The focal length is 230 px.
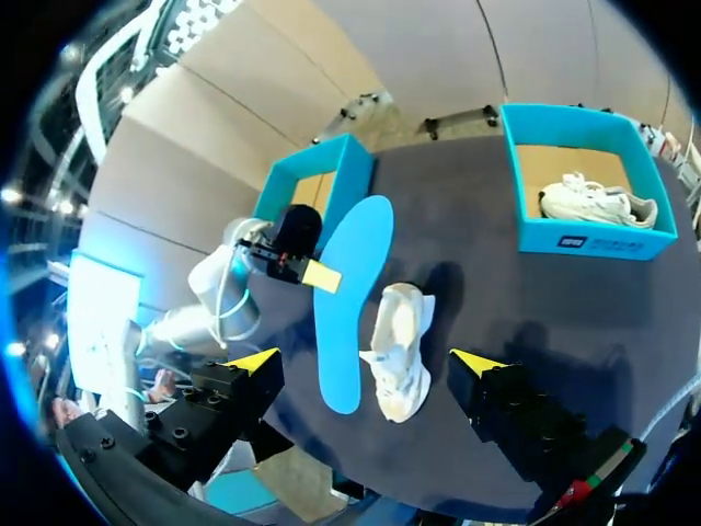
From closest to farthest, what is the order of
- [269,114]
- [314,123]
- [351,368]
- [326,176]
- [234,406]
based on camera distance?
[234,406], [351,368], [326,176], [269,114], [314,123]

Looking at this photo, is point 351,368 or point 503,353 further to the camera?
point 503,353

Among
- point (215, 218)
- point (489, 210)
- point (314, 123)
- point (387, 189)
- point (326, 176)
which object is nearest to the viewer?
point (489, 210)

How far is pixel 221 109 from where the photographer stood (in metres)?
1.29

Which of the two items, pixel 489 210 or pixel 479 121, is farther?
pixel 479 121

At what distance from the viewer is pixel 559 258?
345 mm

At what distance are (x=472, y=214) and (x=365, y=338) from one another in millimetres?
383

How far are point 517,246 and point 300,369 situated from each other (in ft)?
2.13

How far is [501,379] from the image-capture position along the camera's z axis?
67 mm

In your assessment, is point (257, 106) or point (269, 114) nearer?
point (257, 106)

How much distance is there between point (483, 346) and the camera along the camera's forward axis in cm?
39.2

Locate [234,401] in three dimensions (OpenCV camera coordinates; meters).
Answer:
(-0.045, 0.046, 0.061)

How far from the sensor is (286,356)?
0.66 meters

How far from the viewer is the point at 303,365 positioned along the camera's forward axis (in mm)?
615

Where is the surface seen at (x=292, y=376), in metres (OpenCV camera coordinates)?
(-0.223, 0.326, 0.628)

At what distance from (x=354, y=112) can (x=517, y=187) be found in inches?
99.72

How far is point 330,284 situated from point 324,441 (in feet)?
1.78

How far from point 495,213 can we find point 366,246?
36.5 cm

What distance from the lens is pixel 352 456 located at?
456 millimetres

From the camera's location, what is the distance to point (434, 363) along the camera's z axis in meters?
0.43

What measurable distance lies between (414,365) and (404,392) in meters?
0.06

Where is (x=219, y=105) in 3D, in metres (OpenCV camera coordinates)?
(-1.219, -1.365, 1.261)

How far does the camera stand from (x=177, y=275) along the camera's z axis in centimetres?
139.2
